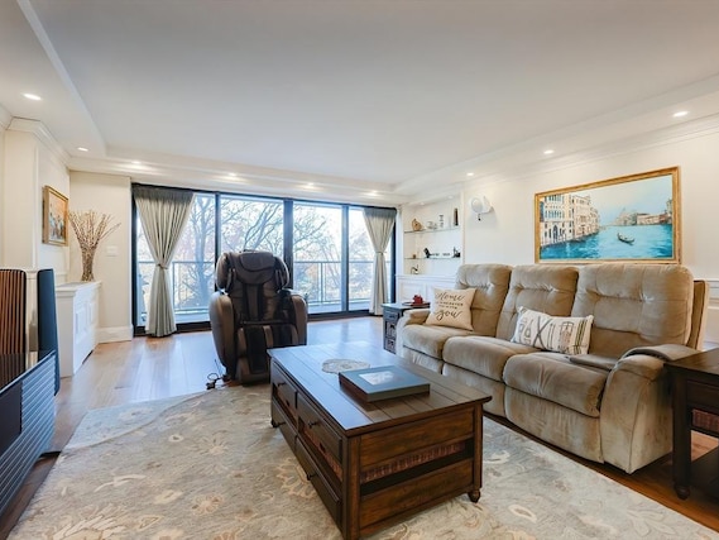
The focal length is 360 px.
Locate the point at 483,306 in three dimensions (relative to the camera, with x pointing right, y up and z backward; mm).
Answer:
(1104, -325, -3181)

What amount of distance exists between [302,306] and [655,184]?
11.4 ft

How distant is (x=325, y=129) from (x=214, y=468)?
3.07 m

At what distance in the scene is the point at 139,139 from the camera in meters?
4.14

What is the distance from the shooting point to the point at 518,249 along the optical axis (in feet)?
15.0

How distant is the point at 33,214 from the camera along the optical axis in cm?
340

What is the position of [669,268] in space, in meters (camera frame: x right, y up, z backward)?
(1.90, 0.01, -2.15)

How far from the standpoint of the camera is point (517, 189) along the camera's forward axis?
460 cm

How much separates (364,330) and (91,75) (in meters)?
4.19

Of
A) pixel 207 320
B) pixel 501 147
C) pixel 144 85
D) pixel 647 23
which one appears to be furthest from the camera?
pixel 207 320

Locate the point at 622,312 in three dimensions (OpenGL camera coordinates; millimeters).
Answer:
(1716, -280, -2299)

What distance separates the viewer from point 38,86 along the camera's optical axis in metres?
2.69

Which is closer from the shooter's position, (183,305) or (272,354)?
(272,354)

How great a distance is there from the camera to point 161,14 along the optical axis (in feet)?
6.63

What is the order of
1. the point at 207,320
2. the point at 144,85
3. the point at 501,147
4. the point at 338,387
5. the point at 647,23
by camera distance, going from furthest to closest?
the point at 207,320
the point at 501,147
the point at 144,85
the point at 647,23
the point at 338,387

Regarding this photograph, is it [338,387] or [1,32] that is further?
[1,32]

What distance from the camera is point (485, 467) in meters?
1.82

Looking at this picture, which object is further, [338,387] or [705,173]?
[705,173]

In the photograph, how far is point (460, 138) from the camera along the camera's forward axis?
12.9ft

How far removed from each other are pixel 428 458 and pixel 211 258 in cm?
494

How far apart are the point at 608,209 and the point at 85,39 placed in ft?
14.7

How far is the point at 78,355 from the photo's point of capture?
372 centimetres

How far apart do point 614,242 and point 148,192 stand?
18.8ft
